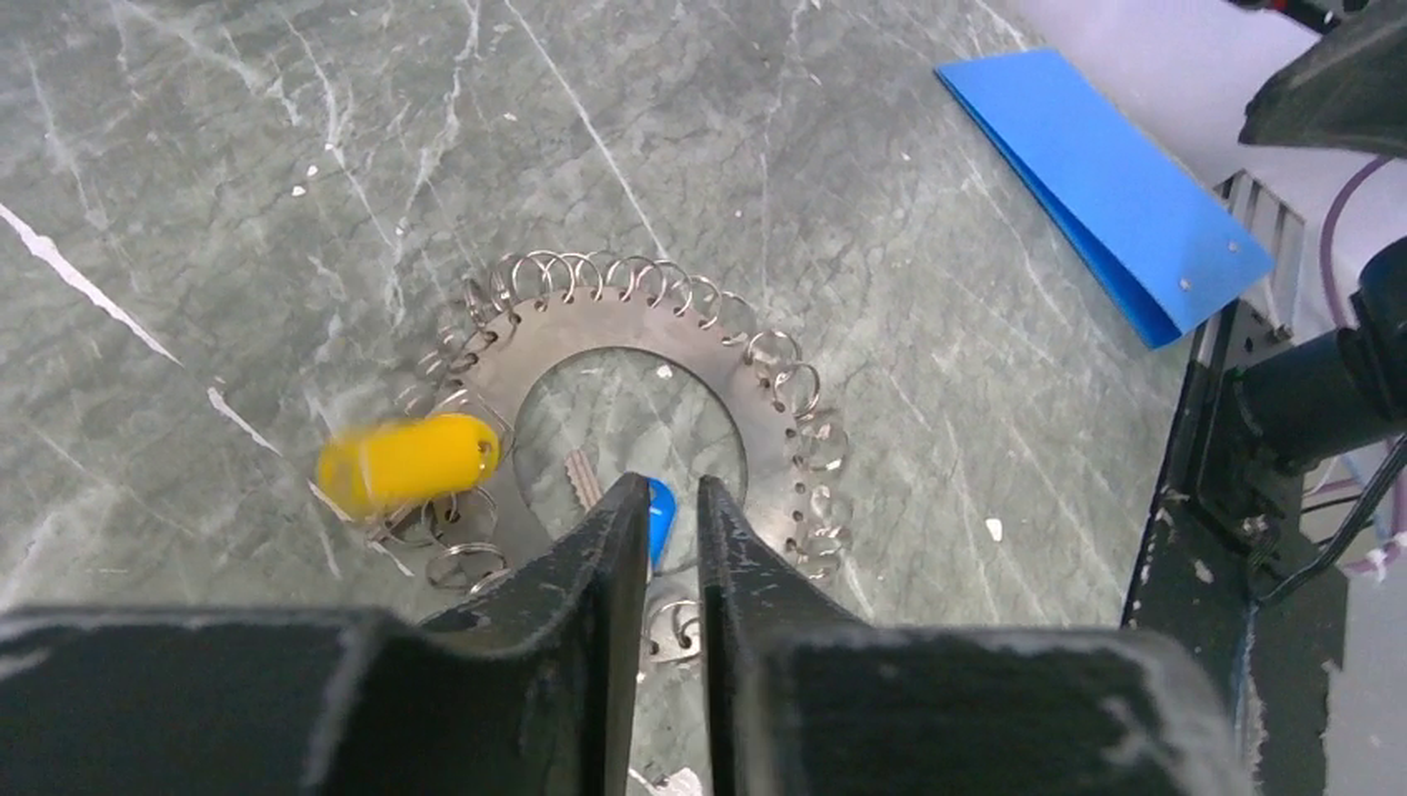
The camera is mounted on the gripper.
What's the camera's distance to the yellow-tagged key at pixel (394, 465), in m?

0.197 metres

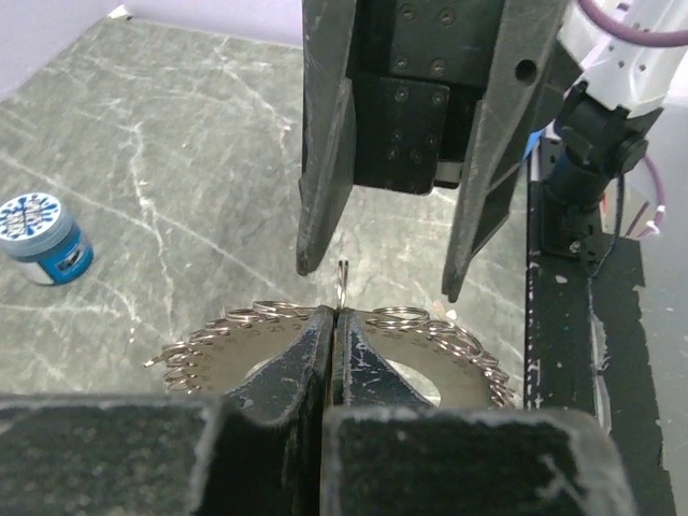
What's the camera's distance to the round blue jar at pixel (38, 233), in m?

0.409 metres

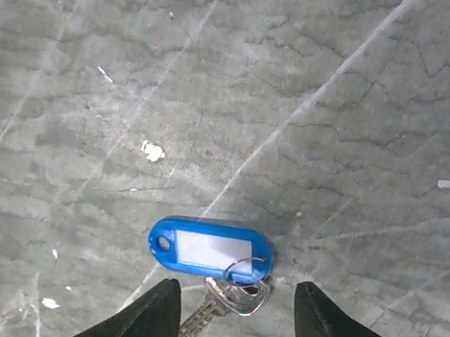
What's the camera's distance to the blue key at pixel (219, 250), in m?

0.171 metres

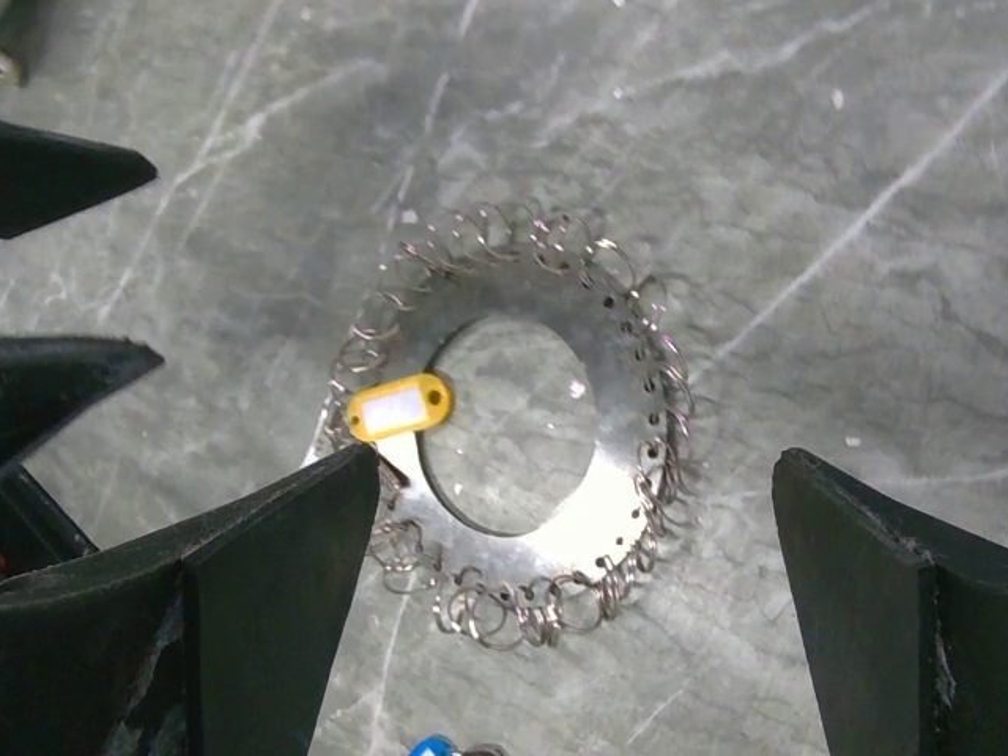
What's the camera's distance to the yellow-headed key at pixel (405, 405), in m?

0.282 metres

